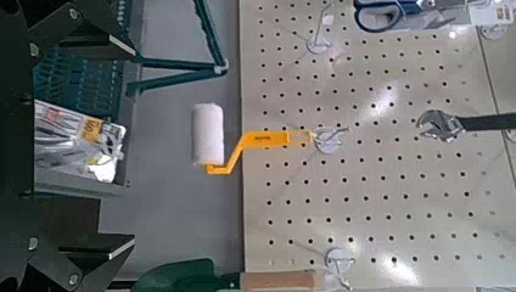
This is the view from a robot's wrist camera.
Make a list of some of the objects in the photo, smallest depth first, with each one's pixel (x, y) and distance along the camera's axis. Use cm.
1. clear plastic package: [69, 141]; 25.6 cm
2. green metal bracket: [201, 71]; 31.3 cm
3. yellow paint roller: [207, 118]; 32.9 cm
4. green plastic basket: [65, 79]; 33.0 cm
5. white pegboard hook: [338, 260]; 37.3 cm
6. white pegboard: [410, 209]; 38.2 cm
7. white pegboard hook: [327, 140]; 41.1 cm
8. white pegboard hook: [317, 44]; 44.9 cm

